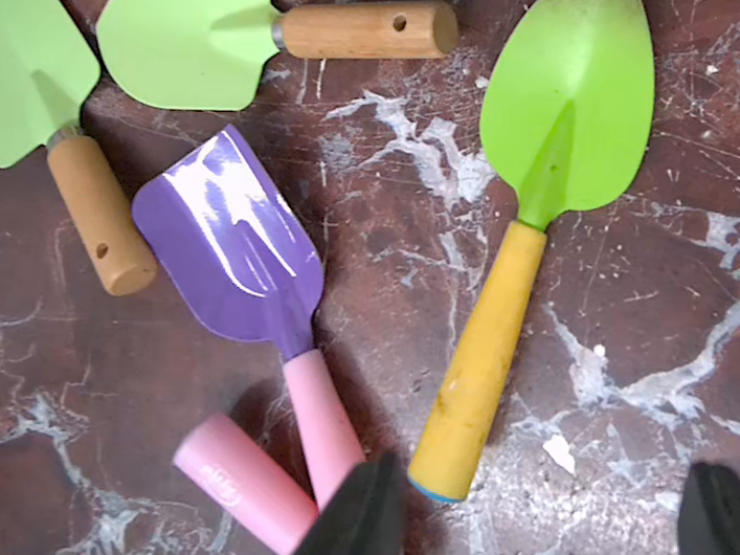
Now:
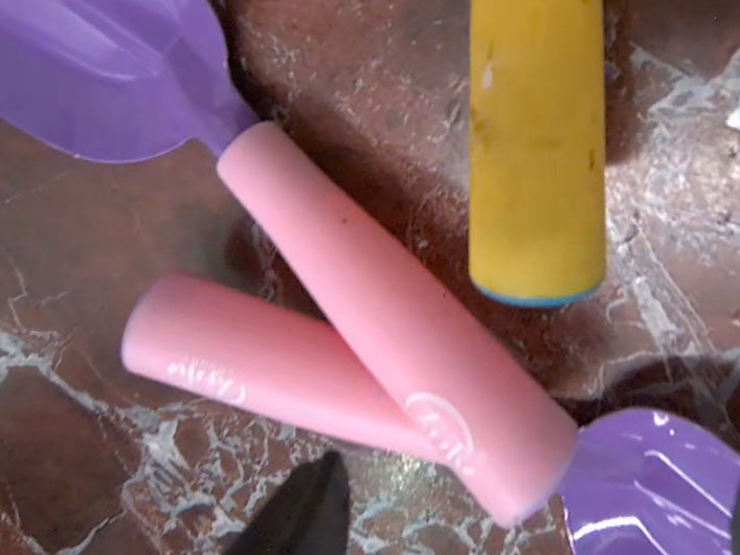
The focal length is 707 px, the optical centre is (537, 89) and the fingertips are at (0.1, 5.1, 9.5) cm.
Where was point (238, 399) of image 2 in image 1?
[233, 507]
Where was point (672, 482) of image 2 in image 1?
out of view
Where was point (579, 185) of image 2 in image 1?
[472, 450]
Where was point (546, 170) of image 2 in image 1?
[462, 437]
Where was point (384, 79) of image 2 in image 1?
[389, 354]
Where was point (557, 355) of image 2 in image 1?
[414, 547]
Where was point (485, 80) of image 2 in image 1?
[451, 385]
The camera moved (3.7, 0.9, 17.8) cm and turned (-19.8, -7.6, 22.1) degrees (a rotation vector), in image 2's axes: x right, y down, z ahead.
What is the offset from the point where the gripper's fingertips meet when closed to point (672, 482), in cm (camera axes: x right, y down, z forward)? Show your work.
Match in image 1: out of view, so can't triangulate
Estimated depth ≈ 16.5 cm
Right of the camera ≈ 3.2 cm
Down from the camera ≈ 8.6 cm
Offset = (right, down, depth) - fingertips = (3.2, 8.6, 16.5) - (0.1, 5.1, 9.5) = (3.1, 3.5, 7.0) cm
If I closed now, would that point be between the fingertips? no
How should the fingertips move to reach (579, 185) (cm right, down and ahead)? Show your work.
Match in image 1: (472, 450)
Lens distortion: small, but non-square pixels can throw off triangulation
Estimated depth ≈ 12.2 cm
Right of the camera ≈ 0.7 cm
Down from the camera ≈ 1.5 cm
Offset = (right, down, depth) - fingertips = (0.7, 1.5, 12.2) - (0.1, 5.1, 9.5) = (0.6, -3.6, 2.7) cm
If I closed now, would that point be between the fingertips? no
